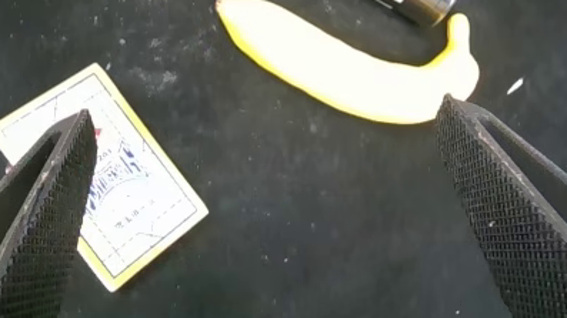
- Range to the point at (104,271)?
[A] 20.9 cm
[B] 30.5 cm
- [A] 20.9 cm
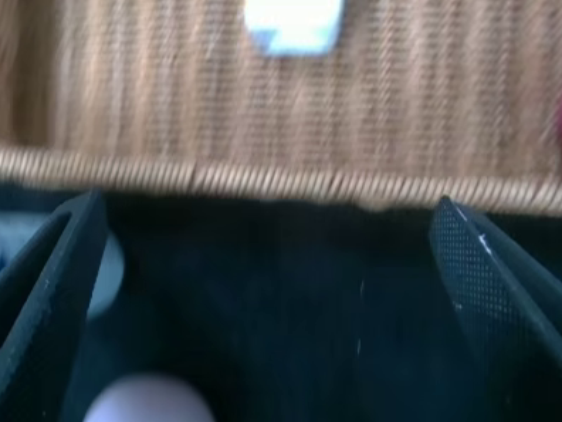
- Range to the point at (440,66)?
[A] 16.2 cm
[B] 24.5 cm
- [B] 24.5 cm
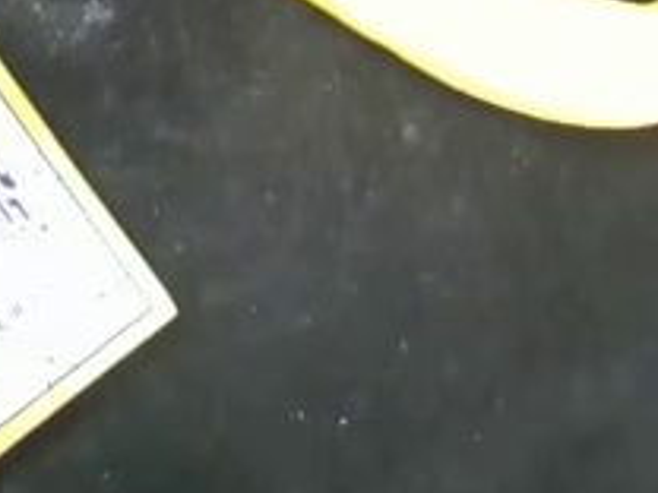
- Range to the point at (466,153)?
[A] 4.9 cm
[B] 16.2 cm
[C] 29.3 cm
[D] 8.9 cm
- [C] 29.3 cm
